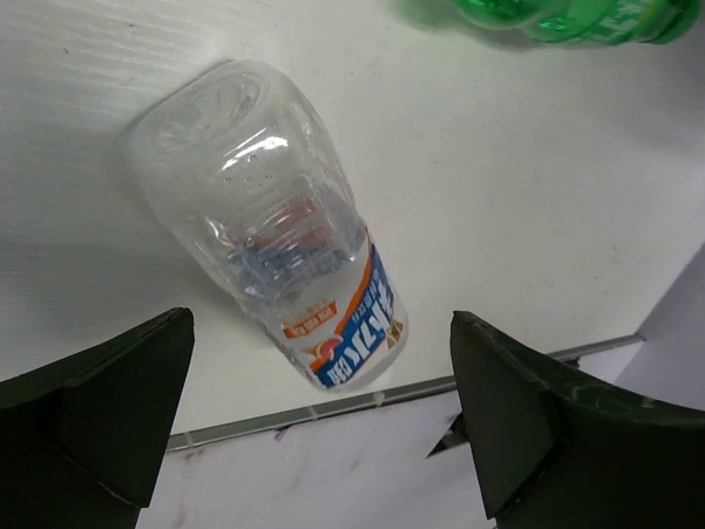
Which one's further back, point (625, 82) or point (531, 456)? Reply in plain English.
Comparing point (531, 456) and point (625, 82), the more distant object is point (625, 82).
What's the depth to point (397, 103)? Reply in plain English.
Measured from the camera, point (397, 103) is 231 mm away.
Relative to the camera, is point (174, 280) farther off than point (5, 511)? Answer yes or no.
yes
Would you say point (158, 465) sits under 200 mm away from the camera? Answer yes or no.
yes
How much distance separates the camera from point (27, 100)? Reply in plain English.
The camera is separated from point (27, 100) by 150 mm.
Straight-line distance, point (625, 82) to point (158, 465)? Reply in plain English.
The vector from point (625, 82) to point (158, 465) has a length of 361 mm.
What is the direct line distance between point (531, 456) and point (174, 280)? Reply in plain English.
A string stretched from point (531, 456) to point (174, 280) would measure 181 mm.
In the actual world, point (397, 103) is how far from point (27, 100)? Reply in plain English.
Point (27, 100) lies at a distance from point (397, 103) of about 156 mm.
